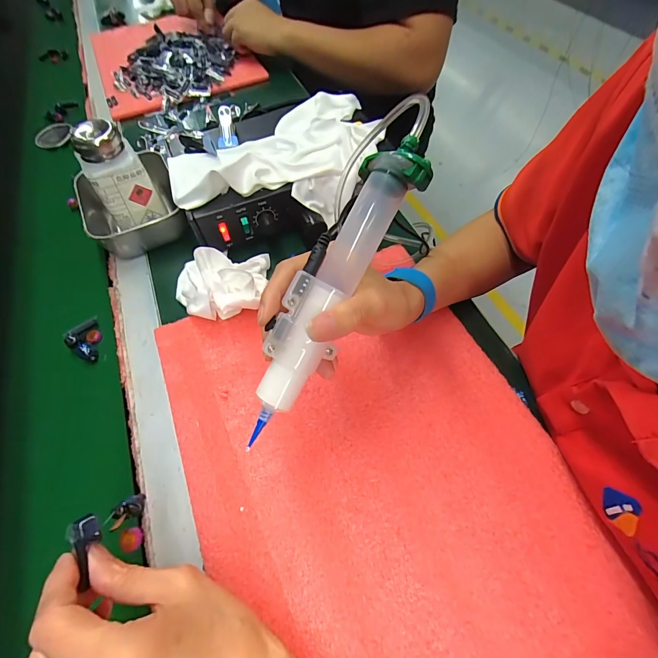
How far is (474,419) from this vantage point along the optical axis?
29.0 centimetres

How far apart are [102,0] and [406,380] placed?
3.967 feet

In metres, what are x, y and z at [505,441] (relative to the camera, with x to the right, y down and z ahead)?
(0.137, 0.087, 0.279)

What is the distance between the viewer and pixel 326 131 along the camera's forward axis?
392 millimetres

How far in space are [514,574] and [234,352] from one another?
0.879 feet

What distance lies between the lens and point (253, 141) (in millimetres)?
401

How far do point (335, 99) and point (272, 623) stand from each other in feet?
1.64

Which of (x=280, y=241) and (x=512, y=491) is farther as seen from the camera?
(x=280, y=241)

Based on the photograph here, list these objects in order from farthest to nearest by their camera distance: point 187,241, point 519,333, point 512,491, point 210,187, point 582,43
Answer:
point 519,333, point 582,43, point 187,241, point 210,187, point 512,491

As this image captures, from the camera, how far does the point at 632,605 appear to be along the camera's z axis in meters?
0.23

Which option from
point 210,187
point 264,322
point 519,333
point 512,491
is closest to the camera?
point 264,322

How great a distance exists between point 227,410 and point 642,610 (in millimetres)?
311

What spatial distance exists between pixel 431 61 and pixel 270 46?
0.27 meters

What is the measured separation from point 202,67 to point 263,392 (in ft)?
1.99

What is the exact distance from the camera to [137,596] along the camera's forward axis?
0.18 meters

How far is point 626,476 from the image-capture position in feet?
0.70

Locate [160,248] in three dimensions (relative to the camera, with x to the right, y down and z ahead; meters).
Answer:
(-0.191, -0.092, 0.409)

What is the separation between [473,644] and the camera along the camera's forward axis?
0.22 meters

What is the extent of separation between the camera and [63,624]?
14.4cm

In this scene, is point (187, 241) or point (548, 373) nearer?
point (548, 373)

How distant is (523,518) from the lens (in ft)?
0.83

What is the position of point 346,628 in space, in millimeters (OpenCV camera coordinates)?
(11, 189, 226)

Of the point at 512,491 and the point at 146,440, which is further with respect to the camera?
the point at 146,440
